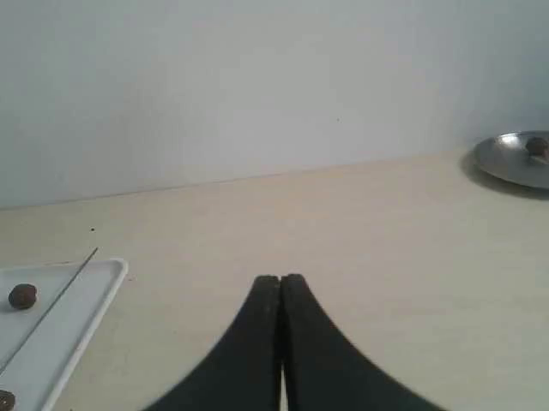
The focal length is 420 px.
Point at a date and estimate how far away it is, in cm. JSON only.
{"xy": [21, 295], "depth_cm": 44.9}
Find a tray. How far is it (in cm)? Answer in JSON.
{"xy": [78, 322], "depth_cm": 42.6}
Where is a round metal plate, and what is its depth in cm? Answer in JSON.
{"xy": [515, 158], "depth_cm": 60.7}
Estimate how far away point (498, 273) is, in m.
0.409
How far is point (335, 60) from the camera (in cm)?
59.4
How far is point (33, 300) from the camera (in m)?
0.455
